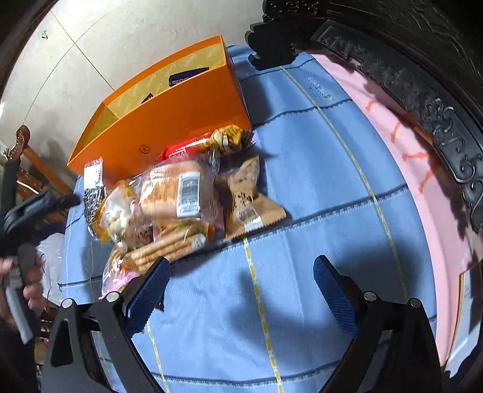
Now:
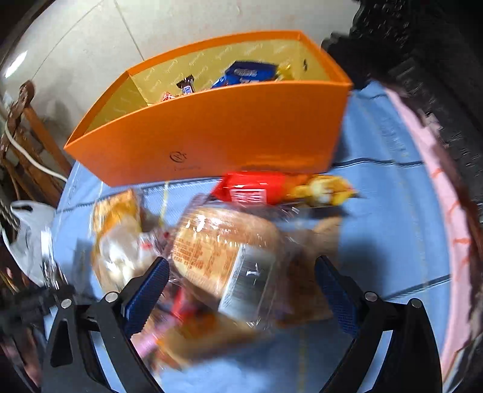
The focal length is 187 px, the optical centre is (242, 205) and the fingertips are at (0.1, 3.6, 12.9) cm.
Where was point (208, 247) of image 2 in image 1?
[162, 186]
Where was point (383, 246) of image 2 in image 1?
[308, 173]
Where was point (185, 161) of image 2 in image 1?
[150, 151]
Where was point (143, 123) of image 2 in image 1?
[117, 132]
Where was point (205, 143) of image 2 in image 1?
[157, 133]
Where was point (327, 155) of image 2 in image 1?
[244, 116]
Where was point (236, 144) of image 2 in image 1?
[176, 127]
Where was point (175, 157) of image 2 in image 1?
[143, 150]
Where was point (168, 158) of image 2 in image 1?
[138, 152]
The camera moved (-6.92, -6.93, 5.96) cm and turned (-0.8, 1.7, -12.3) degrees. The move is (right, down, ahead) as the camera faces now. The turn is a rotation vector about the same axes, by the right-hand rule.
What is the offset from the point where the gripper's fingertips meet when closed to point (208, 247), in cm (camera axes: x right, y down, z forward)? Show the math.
In image 1: (162, 186)
Lens distortion: too large to triangulate
Depth by eye: about 11.1 cm
Right of the camera = (x - centre x) * depth / focal length = (208 - 242) * 11.1 / 187 = -2.0 cm
Down from the camera = (y - centre y) * depth / focal length = (247 - 205) * 11.1 / 187 = 2.5 cm
Offset = (right, down, depth) - fingertips = (-2.0, 2.5, 11.1) - (0.1, 3.6, 12.9) = (-2.1, -1.1, -1.8) cm
Would the fingertips close on that exact spot? maybe
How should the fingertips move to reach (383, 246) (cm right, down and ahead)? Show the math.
In image 1: (308, 173)
Lens distortion: too large to triangulate
Depth by eye: about 15.2 cm
Right of the camera: about 15.0 cm
Down from the camera: about 4.3 cm
Offset = (right, down, depth) - fingertips = (15.0, 4.3, 15.2) - (0.1, 3.6, 12.9) = (14.9, 0.7, 2.3) cm
Would the fingertips close on that exact spot? no
